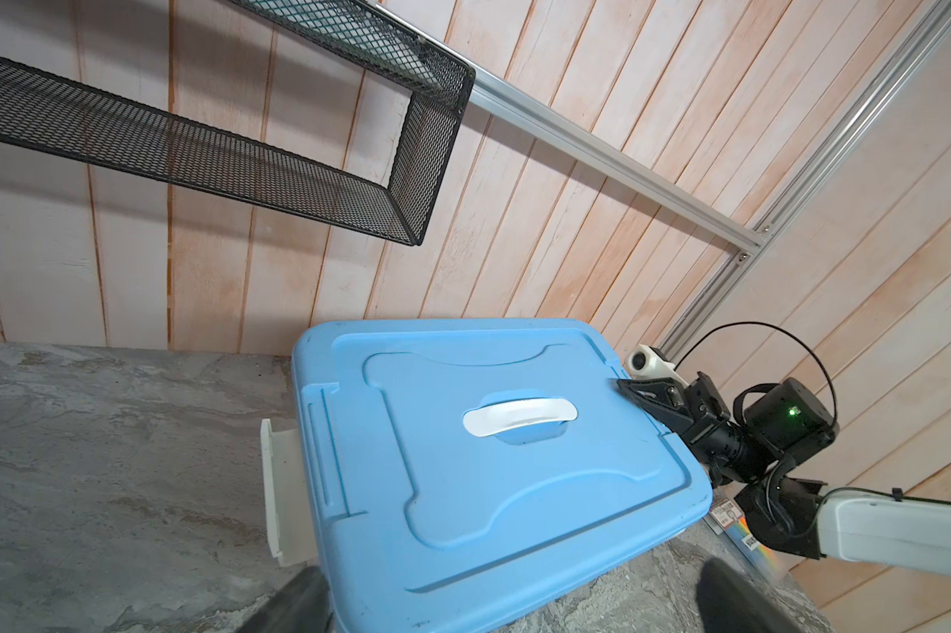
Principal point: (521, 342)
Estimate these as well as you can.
Q1. Give the coordinates of the white handle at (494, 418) relative to where the fingertips meet when the gripper is closed, in centimetres, camera axes x right, y down, z forward.
A1. -1.3, -0.5, 22.5

Q2. Relative to the camera, where is the lid? Axes are x right, y down, z forward; units are centimetres.
A2. -1.2, 8.1, 28.0

